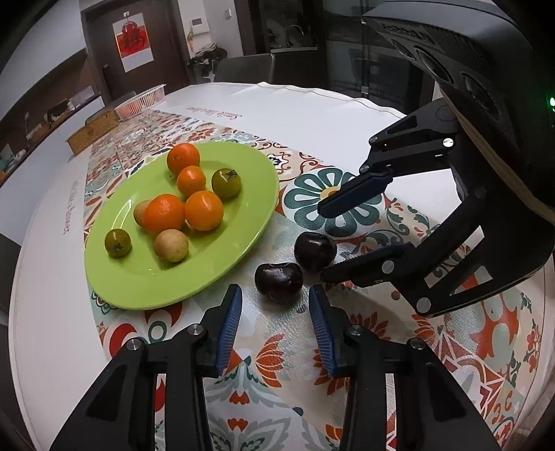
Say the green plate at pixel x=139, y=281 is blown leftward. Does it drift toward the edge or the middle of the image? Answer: the edge
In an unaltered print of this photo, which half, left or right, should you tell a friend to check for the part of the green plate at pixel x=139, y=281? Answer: left
